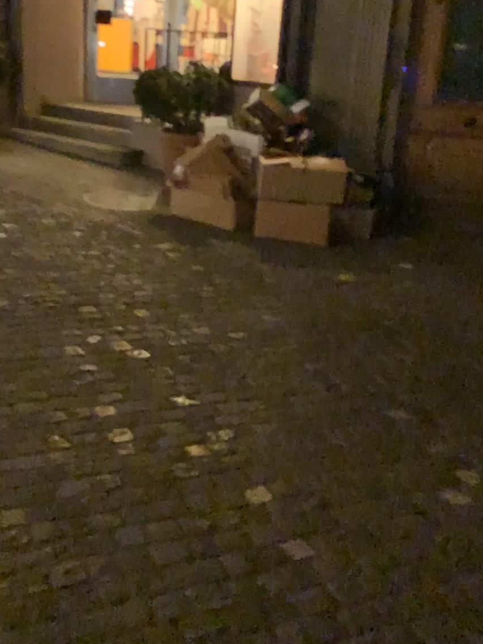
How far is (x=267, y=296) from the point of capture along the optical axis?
4.88m

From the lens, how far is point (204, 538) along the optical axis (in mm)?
2545

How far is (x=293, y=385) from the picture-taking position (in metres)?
3.75

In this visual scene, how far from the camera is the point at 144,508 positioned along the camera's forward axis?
105 inches

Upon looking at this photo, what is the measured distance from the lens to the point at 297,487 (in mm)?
2898

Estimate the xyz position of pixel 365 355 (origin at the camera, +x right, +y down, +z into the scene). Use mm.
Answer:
(579, 155, 4214)

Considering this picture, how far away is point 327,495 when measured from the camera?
2.86 m

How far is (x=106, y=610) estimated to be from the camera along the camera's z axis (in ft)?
7.19

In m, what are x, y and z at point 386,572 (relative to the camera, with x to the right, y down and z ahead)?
(0.39, 0.67, 2.48)

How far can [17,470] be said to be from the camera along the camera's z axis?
279 centimetres

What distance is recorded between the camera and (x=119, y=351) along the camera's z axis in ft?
12.6
